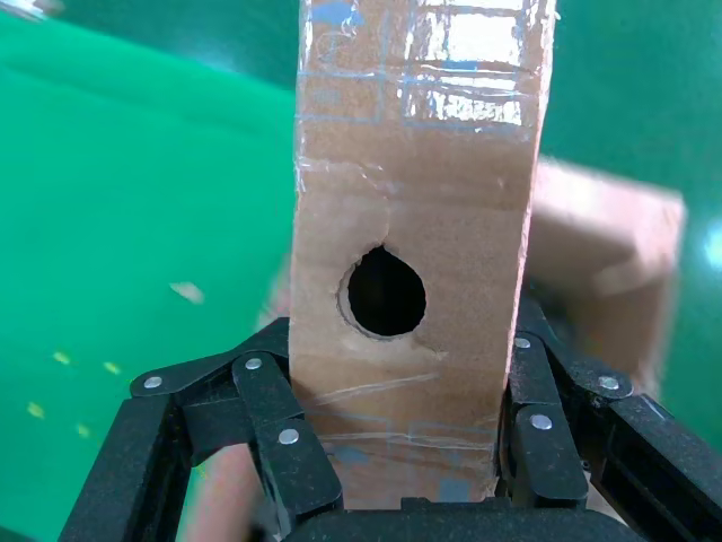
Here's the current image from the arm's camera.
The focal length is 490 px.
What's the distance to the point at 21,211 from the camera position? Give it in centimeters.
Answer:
Roughly 59.3 centimeters from the viewpoint.
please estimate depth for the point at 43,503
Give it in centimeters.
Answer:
Depth: 56.5 centimeters.
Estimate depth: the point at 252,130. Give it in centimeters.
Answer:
I'd say 57.3 centimeters.
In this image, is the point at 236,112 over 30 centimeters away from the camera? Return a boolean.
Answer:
True
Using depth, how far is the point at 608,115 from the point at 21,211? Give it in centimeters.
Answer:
Just about 67.8 centimeters.
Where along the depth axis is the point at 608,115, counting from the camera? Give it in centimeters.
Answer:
It's about 53.3 centimeters away.
